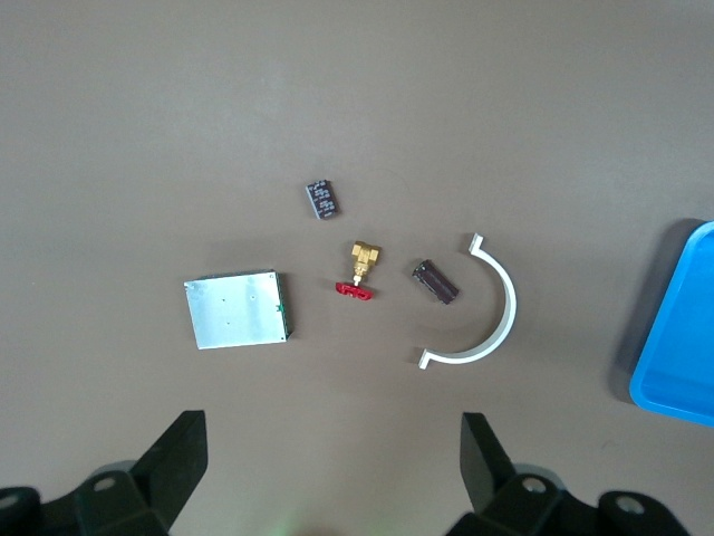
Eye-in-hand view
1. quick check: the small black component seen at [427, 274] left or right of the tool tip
Looks like right.
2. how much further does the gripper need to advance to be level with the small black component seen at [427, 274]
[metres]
About 0.415 metres, forward only.
